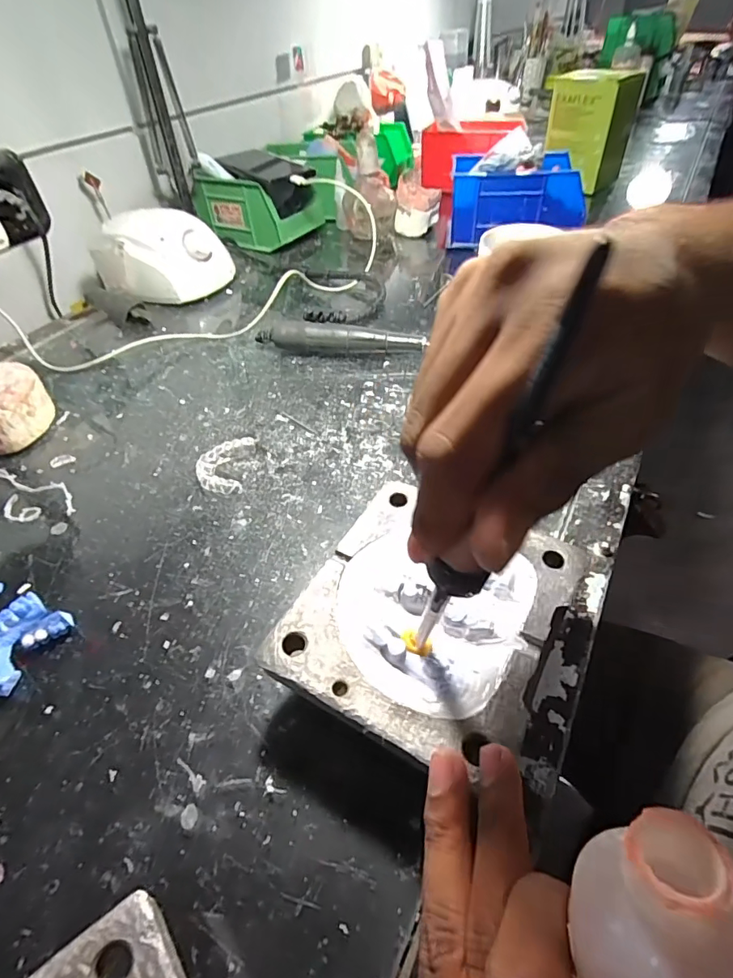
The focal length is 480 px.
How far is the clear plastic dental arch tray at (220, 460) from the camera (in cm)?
36.2
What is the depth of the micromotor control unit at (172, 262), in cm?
58.5
